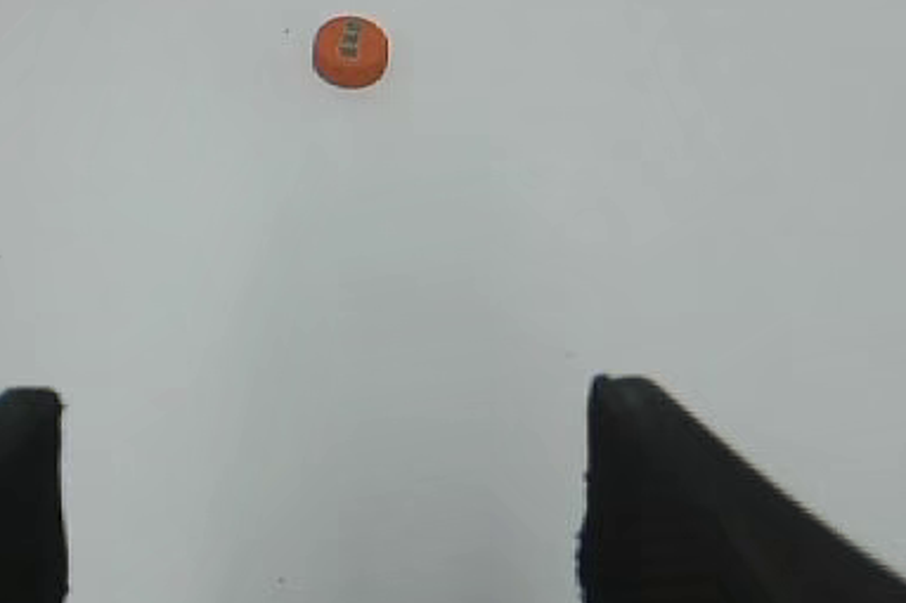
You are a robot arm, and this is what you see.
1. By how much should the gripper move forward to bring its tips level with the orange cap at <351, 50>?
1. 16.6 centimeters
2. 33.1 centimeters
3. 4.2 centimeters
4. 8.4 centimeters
2.
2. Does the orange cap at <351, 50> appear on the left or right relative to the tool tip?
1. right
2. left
1.
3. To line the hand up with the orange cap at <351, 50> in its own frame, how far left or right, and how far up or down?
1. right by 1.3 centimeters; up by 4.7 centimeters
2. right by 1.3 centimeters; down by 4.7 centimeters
2.
